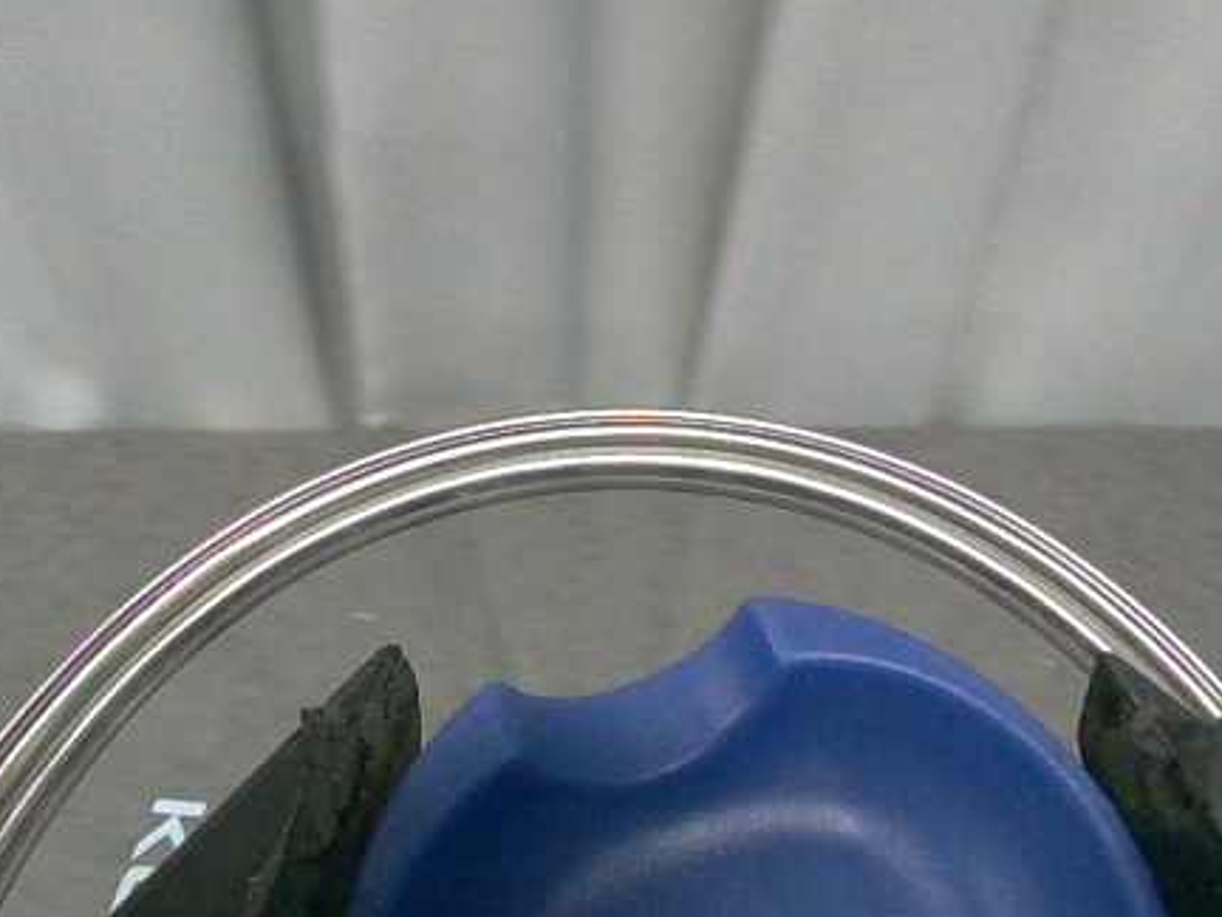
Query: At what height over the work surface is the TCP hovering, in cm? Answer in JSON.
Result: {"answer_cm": 20.7}
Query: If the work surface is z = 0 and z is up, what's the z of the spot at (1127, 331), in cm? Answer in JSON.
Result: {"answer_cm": 4.6}
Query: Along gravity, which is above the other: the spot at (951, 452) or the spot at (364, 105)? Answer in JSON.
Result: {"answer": "spot at (364, 105)"}
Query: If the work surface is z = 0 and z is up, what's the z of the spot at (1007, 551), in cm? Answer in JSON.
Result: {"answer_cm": 18.8}
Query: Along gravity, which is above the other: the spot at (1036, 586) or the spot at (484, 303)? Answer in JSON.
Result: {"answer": "spot at (1036, 586)"}
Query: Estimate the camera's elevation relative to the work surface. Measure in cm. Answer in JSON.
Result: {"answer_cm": 29.0}
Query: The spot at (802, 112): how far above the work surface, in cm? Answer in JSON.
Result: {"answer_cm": 13.6}
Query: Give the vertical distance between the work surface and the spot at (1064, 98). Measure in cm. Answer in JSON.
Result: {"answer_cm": 13.4}
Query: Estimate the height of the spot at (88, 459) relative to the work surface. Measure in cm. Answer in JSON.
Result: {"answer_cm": 0.0}
